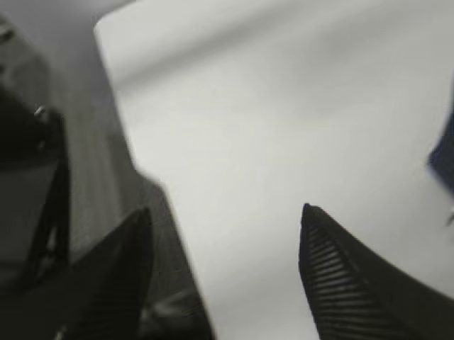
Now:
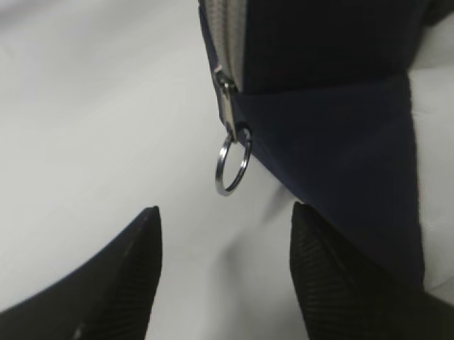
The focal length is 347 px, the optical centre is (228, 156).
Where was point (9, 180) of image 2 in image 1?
[273, 160]
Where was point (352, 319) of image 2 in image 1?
on the gripper
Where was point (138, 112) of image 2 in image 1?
[370, 131]
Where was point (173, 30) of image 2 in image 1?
[405, 60]
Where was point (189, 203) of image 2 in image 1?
[409, 215]
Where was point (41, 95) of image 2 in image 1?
[291, 98]
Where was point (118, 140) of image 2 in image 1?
[352, 150]
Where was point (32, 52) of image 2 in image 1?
[281, 58]
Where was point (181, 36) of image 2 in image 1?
[412, 68]
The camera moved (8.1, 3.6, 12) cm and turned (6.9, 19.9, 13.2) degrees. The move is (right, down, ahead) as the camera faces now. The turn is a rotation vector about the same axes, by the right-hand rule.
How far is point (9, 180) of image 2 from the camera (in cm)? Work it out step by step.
In image 1: (273, 160)
Lens distortion: small
With the camera's turn undone = (273, 160) rotated by (-6.9, -19.9, -13.2) degrees = (157, 206)
Disparity in x = 157 - 9 = 148 px
Pixels from centre = 157 - 228 = -71 px
Depth = (focal length × move right - pixels from centre × move ahead) / disparity = (347 × 8.1 - (-71) × 12) / 148 = (2810.7 - (-852)) / 148 = 3662.7 / 148 = 24.7 cm
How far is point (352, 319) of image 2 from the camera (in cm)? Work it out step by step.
In image 1: it moves with the camera, so can't triangulate
Depth by eye ≈ 6.9 cm
